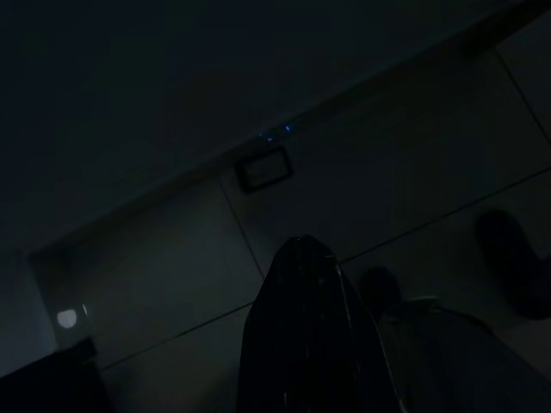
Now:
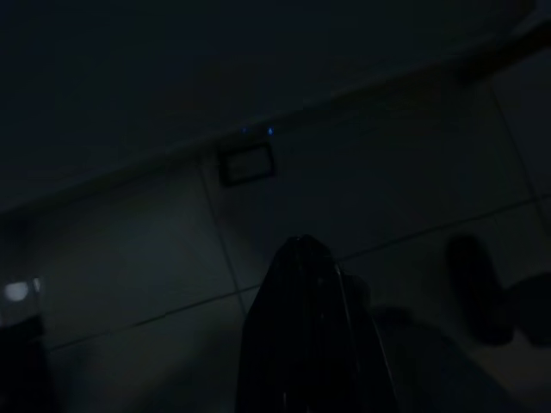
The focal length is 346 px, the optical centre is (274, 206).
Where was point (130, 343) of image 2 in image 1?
[176, 355]
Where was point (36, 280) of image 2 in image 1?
[83, 305]
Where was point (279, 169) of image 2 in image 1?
[296, 170]
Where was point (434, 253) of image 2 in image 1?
[462, 232]
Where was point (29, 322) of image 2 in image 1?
[82, 345]
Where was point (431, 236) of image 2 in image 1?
[457, 215]
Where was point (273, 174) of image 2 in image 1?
[290, 175]
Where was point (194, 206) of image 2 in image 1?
[218, 217]
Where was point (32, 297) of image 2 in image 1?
[81, 321]
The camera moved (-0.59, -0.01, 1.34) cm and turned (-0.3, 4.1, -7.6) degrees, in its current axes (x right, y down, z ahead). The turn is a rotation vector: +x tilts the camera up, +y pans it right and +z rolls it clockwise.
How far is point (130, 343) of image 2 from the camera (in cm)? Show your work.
Match in image 1: (176, 355)
Lens distortion: small
Without the rotation = (176, 355) rotated by (0.3, -4.1, 7.6) degrees = (130, 340)
Shift in y = 340 − 343 = -3 px, too small to triangulate
Depth by eye ≈ 63.9 cm
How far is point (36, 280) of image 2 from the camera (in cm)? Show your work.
Match in image 1: (83, 305)
Lens distortion: small
Without the rotation = (83, 305) rotated by (0.3, -4.1, 7.6) degrees = (38, 279)
Shift in x = 38 − 36 = 2 px, too small to triangulate
Depth by eye ≈ 65.5 cm
